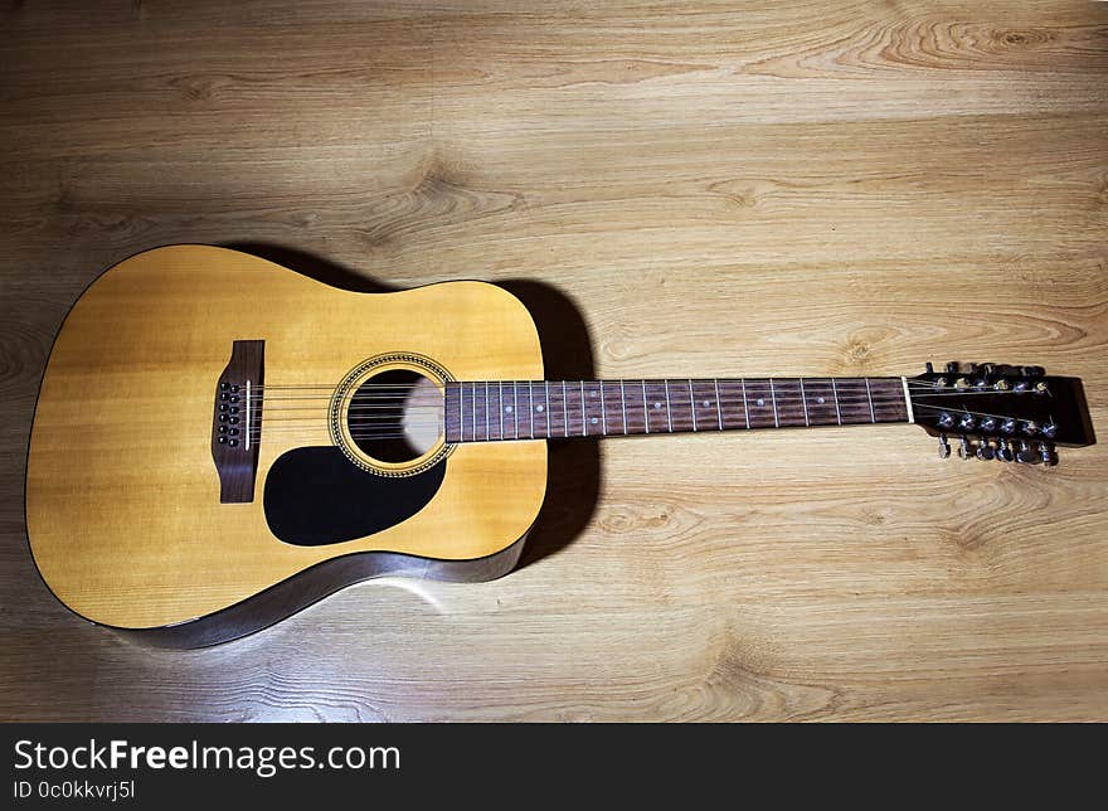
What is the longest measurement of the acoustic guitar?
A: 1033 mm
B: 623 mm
A
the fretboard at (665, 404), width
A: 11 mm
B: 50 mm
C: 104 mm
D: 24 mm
B
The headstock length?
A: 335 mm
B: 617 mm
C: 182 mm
C
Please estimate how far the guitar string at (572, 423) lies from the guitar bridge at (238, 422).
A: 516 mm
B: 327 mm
B
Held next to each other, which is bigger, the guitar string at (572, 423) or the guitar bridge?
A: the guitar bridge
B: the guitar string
B
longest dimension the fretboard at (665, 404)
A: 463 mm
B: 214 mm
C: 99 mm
A
